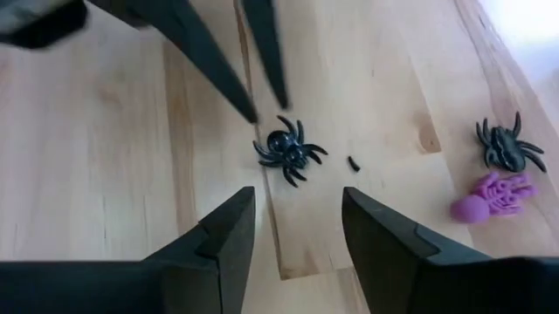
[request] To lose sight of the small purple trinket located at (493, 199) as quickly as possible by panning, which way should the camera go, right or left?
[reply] left
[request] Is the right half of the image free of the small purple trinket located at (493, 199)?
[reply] no
